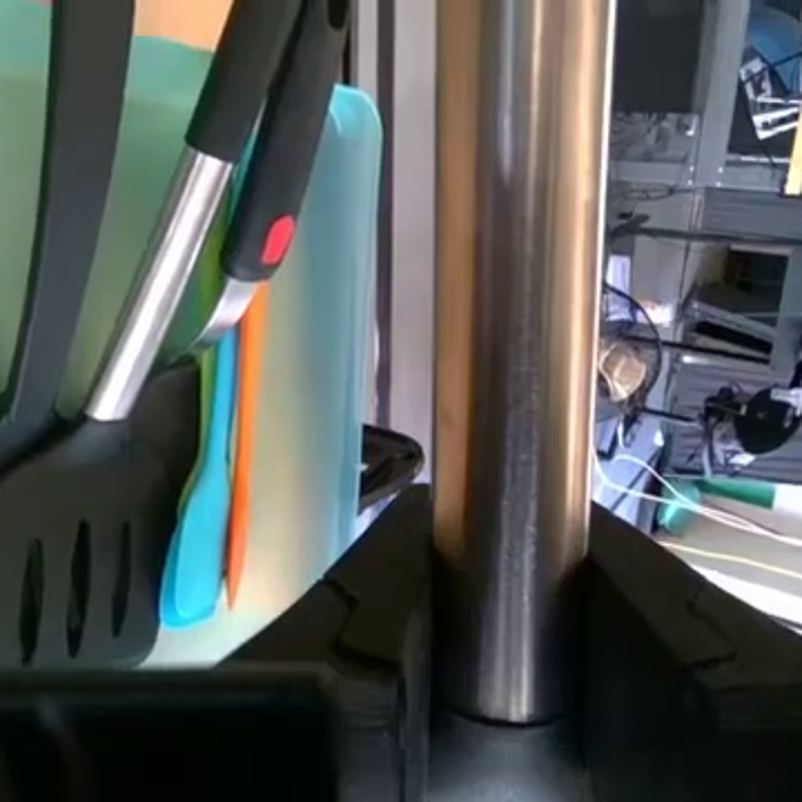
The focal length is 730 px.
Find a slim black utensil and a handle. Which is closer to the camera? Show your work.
Slim black utensil: at (79, 137), depth ≈ 18.9 cm
Handle: at (295, 112), depth ≈ 23.9 cm
Comparison: 18.9 < 23.9
Answer: slim black utensil
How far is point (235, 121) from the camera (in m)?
0.223
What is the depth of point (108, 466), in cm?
27.8
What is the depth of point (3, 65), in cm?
23.0
